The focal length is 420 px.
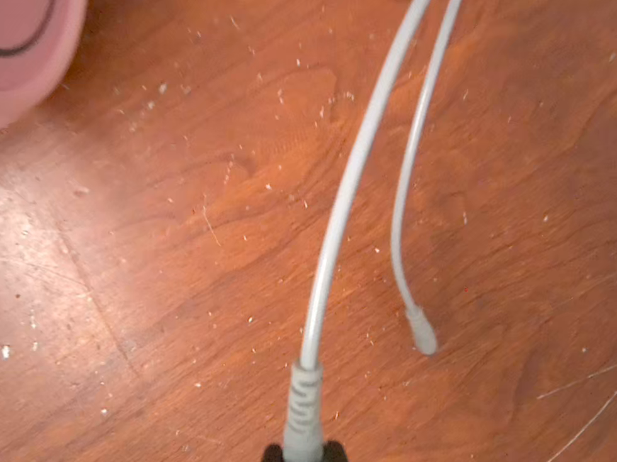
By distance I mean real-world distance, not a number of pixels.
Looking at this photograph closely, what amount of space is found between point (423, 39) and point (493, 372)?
0.151 m

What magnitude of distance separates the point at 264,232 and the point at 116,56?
0.286 feet

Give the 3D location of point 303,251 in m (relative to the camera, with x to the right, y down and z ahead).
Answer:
(-0.003, 0.008, 0.187)

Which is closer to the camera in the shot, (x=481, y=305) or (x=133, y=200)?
(x=133, y=200)

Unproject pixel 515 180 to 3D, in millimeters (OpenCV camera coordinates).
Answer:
(95, -22, 196)

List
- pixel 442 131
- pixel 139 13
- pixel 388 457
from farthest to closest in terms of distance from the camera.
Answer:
1. pixel 388 457
2. pixel 442 131
3. pixel 139 13

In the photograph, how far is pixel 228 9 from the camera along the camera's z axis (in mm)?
167

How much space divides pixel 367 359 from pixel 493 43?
0.144m

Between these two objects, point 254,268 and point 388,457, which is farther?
point 388,457

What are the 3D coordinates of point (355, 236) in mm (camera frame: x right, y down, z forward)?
(20, 2, 189)

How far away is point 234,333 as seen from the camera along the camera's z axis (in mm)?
189

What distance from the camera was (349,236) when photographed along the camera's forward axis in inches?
7.43

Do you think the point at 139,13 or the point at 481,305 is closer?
the point at 139,13

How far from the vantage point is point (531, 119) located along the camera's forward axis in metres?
0.192

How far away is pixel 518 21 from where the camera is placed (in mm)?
184

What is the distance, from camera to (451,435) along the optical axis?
213 millimetres

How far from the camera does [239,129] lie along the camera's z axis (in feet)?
0.574

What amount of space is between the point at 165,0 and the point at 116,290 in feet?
0.365

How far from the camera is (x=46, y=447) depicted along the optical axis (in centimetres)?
18.5

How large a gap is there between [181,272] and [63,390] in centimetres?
7.0

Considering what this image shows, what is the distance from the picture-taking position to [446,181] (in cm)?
19.1

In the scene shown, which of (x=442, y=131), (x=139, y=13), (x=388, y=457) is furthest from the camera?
(x=388, y=457)

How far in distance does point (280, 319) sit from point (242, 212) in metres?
0.048
